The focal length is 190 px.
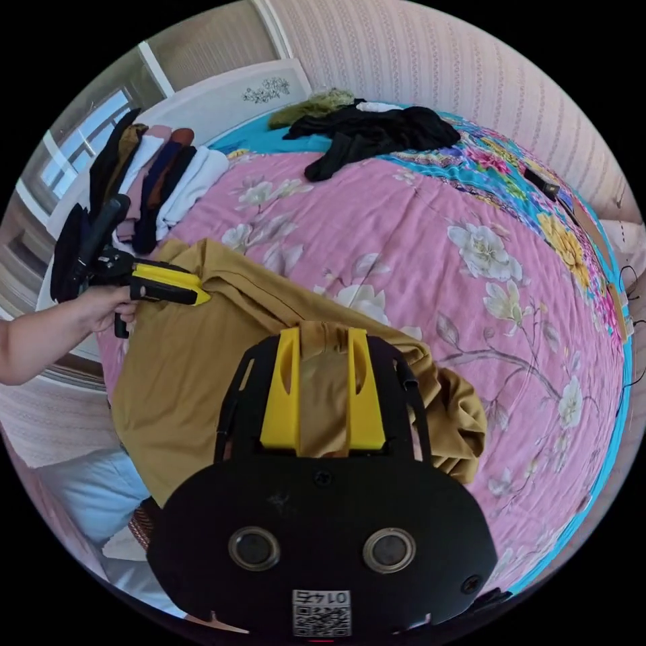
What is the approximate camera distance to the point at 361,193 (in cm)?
27.5

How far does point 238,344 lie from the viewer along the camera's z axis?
23.2 centimetres

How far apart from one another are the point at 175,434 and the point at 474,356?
40.6 cm

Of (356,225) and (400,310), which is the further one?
(356,225)

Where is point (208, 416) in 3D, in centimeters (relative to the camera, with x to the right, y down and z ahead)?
(-15.0, 11.3, 20.6)

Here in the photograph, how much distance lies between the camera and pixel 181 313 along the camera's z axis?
263mm

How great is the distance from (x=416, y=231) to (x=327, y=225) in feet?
0.440

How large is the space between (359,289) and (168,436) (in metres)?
0.348

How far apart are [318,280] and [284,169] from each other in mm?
356

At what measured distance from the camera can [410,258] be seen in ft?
0.724

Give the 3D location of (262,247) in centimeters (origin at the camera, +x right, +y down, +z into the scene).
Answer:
(-10.0, -13.6, 28.3)

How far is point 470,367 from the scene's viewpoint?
0.169 meters

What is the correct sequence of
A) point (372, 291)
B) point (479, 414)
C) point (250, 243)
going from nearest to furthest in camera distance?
point (479, 414) < point (372, 291) < point (250, 243)

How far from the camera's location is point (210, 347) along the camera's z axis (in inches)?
9.35

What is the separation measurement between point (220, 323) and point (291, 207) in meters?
0.235

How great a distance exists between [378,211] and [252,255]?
8.44 inches

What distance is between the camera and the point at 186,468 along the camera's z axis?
18.1cm

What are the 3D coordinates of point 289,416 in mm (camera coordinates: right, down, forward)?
(-13, 33, 67)

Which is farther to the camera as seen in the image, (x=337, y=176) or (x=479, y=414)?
(x=337, y=176)

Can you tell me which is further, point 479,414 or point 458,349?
point 458,349

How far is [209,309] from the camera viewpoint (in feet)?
0.848

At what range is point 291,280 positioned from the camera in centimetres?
25.3

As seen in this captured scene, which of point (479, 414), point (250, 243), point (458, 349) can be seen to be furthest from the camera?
point (250, 243)
